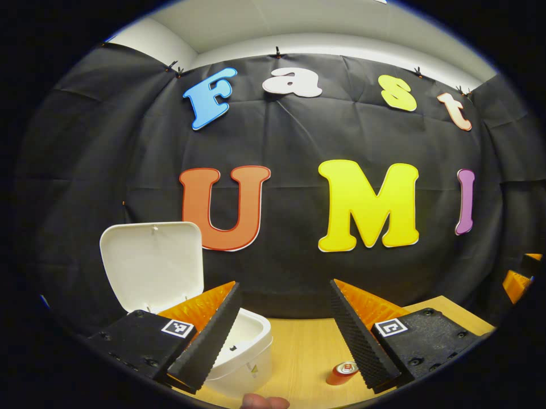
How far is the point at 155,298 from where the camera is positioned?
23.0cm

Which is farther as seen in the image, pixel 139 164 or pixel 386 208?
pixel 139 164

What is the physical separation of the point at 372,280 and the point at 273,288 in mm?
310

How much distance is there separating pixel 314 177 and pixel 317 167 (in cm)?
3.8

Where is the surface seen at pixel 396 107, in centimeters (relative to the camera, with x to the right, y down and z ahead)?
(46.4, -44.2, 49.0)

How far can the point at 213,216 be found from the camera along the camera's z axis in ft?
1.800

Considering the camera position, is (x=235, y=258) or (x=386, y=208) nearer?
(x=386, y=208)

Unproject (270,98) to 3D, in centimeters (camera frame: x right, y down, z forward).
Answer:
(-2.0, -45.8, 58.5)

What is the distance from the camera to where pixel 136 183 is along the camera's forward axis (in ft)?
1.831

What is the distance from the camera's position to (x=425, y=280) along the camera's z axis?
417 millimetres

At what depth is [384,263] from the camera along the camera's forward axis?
450mm

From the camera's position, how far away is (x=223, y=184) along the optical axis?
1.847 feet

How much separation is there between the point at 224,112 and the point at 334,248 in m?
0.668

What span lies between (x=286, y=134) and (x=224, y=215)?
352 millimetres

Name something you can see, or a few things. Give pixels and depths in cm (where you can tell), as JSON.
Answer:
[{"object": "white desktop bin", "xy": [247, 355]}, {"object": "wooden table", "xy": [301, 346], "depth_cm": 38.6}, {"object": "orange pop can", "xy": [343, 373]}]

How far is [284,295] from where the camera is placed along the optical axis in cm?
50.5

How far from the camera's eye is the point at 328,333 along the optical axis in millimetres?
437

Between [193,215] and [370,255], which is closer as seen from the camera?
[370,255]
